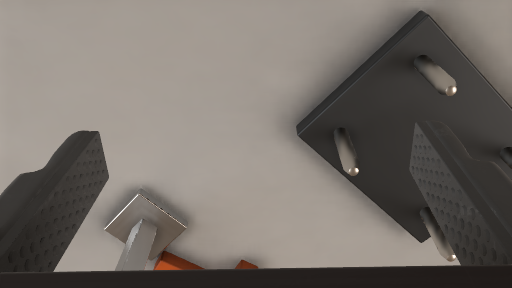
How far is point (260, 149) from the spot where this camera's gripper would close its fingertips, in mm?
223

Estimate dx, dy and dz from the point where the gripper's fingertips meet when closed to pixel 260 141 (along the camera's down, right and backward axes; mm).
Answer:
(-4, 4, -219)

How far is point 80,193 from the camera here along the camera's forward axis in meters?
0.143

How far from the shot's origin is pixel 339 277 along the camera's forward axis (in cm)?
7.4

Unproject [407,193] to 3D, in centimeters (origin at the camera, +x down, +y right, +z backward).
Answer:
(4.2, 12.8, -38.3)

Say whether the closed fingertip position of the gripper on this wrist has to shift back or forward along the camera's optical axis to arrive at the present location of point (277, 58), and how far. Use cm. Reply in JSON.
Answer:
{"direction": "forward", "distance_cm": 18.6}

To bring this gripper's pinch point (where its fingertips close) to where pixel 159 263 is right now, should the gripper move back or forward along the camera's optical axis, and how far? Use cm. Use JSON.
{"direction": "forward", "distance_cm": 26.2}

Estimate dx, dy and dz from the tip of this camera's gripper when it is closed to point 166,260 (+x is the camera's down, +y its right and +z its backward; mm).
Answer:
(108, -85, -264)

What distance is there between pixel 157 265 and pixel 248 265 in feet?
0.284

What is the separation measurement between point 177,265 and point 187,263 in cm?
1.2

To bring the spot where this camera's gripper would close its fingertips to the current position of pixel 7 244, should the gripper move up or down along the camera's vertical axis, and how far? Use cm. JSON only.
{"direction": "down", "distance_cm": 2.1}

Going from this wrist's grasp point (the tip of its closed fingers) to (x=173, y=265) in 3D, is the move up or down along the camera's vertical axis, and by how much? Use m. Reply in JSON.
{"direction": "down", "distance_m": 0.113}

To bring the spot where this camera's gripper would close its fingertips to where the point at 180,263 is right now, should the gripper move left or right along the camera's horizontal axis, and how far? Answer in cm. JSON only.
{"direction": "left", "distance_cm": 7.3}

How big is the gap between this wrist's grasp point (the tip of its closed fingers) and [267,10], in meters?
0.197

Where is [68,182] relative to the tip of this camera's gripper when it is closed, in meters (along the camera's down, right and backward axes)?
(0.009, -0.056, 0.029)

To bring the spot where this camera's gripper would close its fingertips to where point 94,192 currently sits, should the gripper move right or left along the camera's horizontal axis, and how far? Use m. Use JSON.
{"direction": "left", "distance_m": 0.056}

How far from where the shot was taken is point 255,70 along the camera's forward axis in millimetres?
354

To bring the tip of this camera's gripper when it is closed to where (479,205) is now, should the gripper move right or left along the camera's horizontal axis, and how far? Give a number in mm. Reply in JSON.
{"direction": "right", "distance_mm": 55}

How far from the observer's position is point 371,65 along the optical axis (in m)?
0.334
